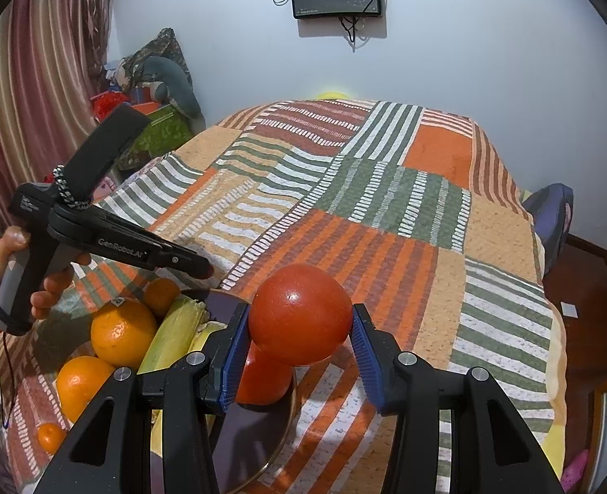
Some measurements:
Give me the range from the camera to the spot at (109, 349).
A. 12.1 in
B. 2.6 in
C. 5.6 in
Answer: C
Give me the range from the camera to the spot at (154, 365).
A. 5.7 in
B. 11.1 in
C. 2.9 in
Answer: A
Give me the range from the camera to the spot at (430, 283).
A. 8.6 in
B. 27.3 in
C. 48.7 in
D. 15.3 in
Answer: A
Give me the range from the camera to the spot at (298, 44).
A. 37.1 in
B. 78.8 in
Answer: A
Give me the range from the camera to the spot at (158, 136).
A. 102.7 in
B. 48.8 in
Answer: B
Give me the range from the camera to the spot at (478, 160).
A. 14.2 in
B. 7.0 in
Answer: A
